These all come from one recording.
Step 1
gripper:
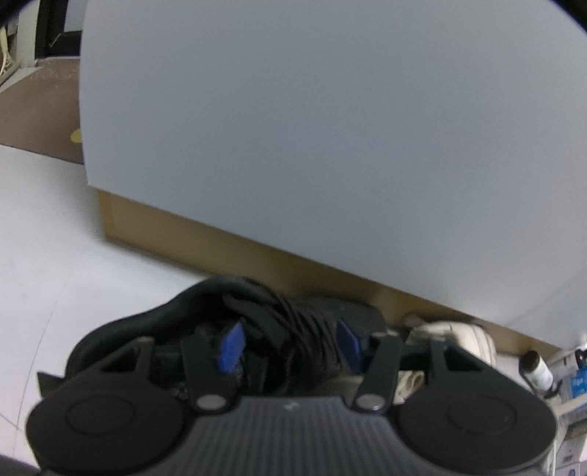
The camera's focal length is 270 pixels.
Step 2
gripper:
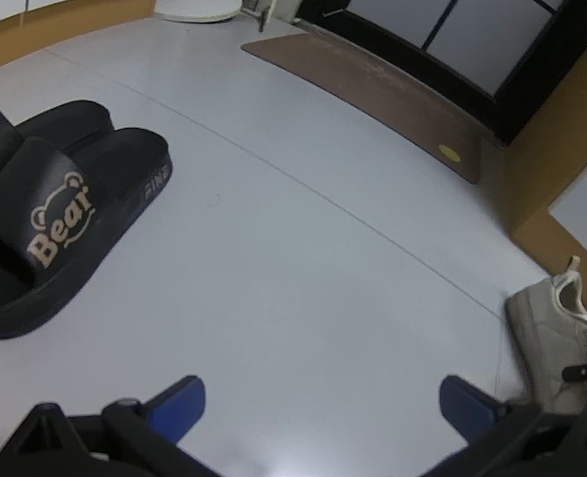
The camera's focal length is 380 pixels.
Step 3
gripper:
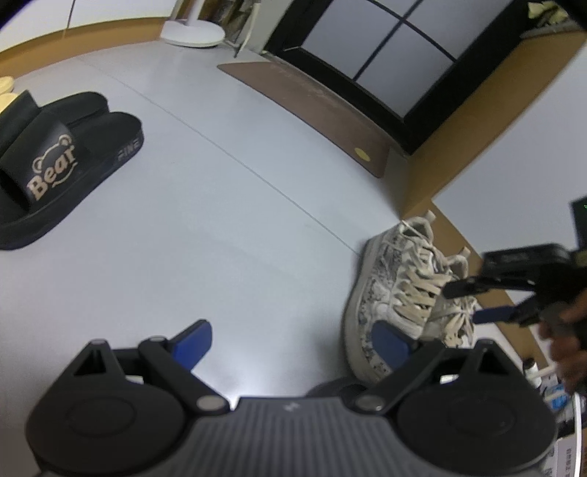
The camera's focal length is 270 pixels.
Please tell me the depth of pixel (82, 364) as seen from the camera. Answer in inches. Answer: Looks like 2.7 inches.
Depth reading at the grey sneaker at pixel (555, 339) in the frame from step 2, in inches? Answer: Roughly 14.1 inches from the viewpoint.
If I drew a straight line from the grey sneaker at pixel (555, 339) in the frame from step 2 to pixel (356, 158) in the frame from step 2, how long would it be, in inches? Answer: About 15.0 inches, straight-line.
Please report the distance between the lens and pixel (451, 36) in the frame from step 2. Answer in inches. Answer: 34.1 inches.
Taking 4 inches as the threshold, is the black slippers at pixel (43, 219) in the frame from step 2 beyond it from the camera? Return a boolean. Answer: true
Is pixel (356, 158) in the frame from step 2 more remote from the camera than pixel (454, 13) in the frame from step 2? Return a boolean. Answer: false
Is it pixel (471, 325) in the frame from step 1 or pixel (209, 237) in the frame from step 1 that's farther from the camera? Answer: The farther one is pixel (471, 325) in the frame from step 1.
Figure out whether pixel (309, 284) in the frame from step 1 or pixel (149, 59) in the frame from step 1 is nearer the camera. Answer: Should be pixel (149, 59) in the frame from step 1.
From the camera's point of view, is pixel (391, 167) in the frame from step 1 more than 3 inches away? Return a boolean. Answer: true
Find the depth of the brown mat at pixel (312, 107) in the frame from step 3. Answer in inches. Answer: 28.8 inches from the camera.
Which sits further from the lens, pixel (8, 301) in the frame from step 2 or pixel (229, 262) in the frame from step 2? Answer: Pixel (229, 262) in the frame from step 2.
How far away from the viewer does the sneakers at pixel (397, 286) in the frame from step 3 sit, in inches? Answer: The depth is 13.5 inches.
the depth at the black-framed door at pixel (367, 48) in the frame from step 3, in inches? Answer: 29.4 inches or so.
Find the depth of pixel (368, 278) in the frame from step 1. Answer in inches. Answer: I'd say 8.0 inches.
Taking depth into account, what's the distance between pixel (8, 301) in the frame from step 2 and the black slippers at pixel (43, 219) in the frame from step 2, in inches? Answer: roughly 2.6 inches
